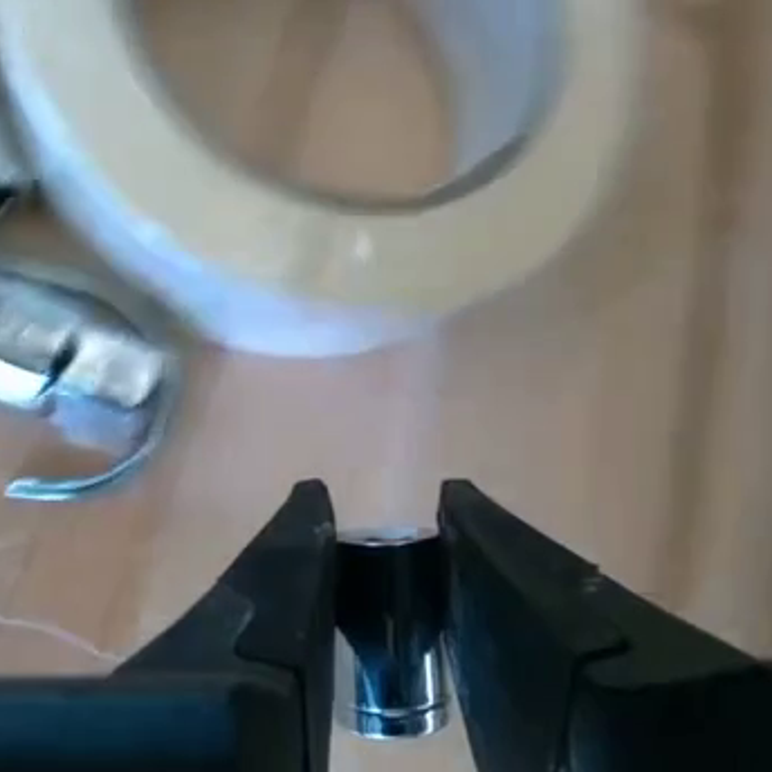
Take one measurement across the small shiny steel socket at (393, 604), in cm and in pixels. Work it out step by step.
Real span ~ 2.7 cm
Opposite edges: (393, 532), (393, 739)
Span in the image = 739 - 532 = 207 px
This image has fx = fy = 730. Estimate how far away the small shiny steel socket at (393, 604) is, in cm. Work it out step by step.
Distance from the camera = focal length * real span / span in the image = 730 * 2.7 / 207 = 9.5 cm
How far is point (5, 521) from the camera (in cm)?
13.0
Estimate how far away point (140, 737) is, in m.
0.04
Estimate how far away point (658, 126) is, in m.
0.19
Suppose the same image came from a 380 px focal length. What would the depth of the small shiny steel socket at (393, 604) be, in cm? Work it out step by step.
Distance from the camera = focal length * real span / span in the image = 380 * 2.7 / 207 = 5.0 cm
